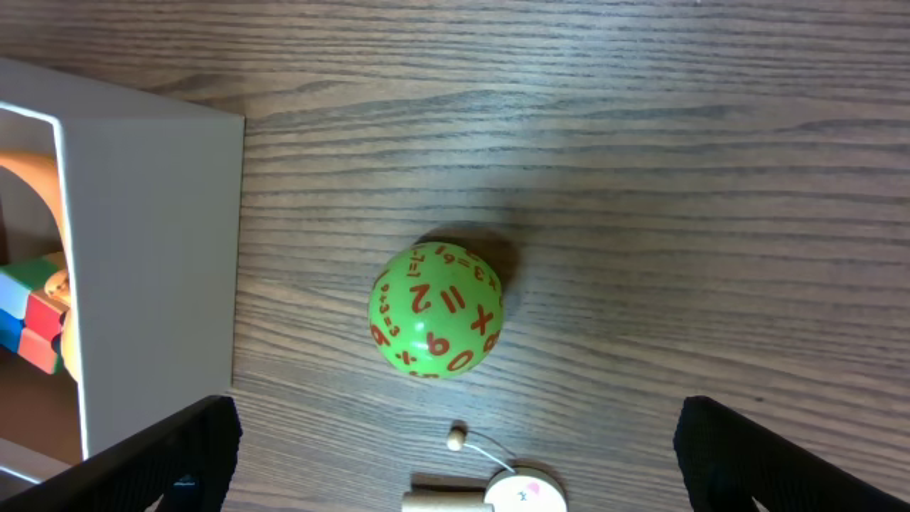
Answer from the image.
width of the green numbered ball in scene	61mm.
